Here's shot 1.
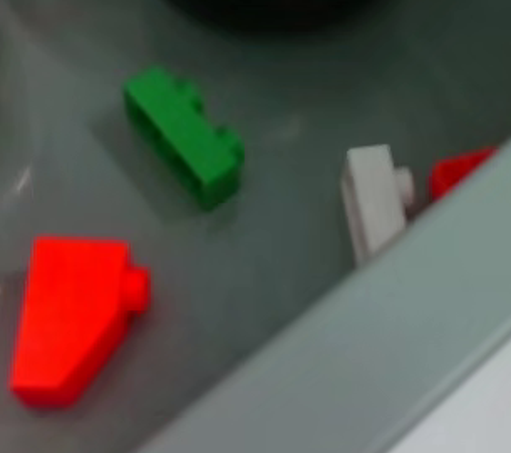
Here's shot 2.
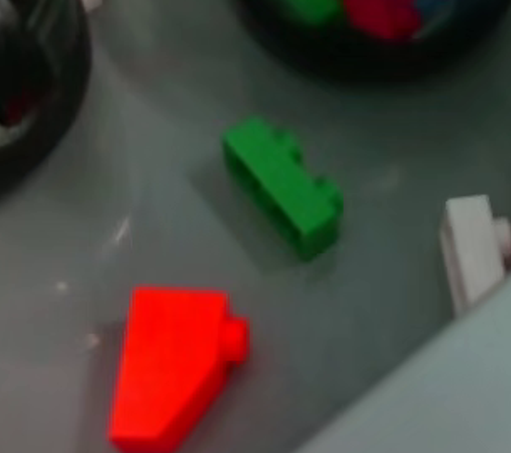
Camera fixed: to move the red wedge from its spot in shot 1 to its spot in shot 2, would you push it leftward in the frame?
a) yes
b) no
b) no

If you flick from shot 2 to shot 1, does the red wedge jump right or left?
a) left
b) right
a) left

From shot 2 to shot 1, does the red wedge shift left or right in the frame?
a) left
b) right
a) left

